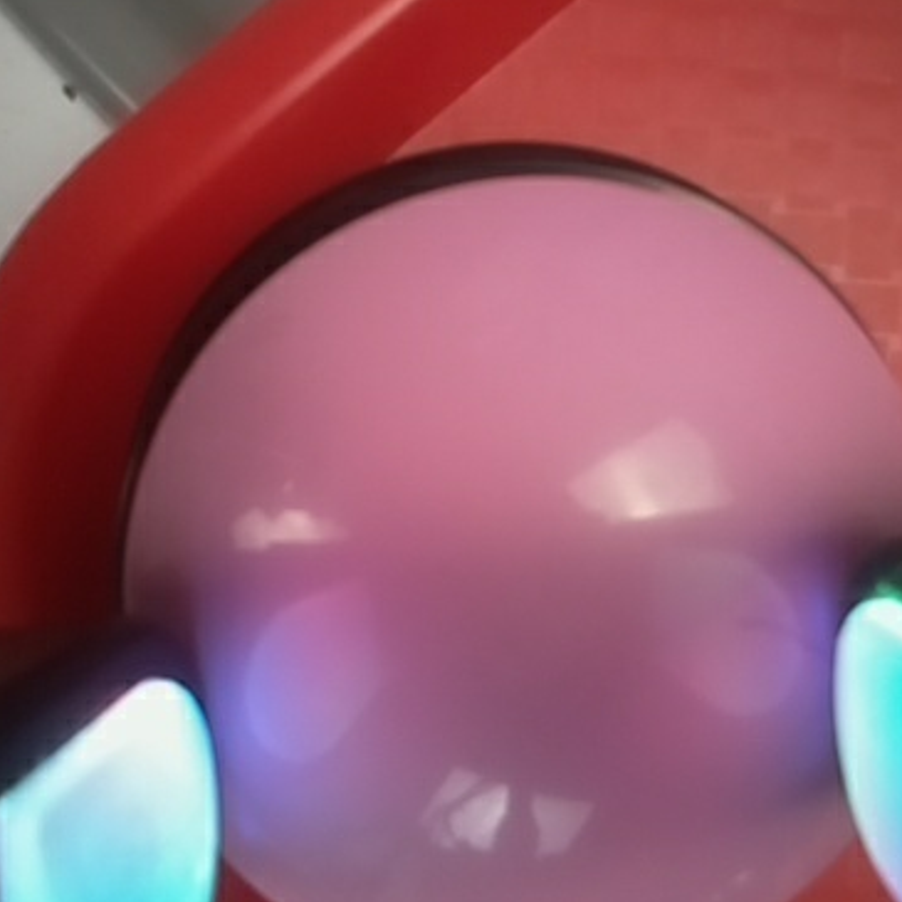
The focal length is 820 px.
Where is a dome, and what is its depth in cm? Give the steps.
Pixel: (539, 515)
Endpoints: (141, 460), (831, 653)
Size in pixels = sqrt((831 - 141)^2 + (653 - 460)^2) = 716 px
Actual size ≈ 5.9 cm
Depth = focal length * actual size / size in pixels = 820 * 5.9 / 716 = 6.8 cm
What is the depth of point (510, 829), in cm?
6.4
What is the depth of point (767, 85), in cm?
10.2
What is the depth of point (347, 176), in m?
0.09
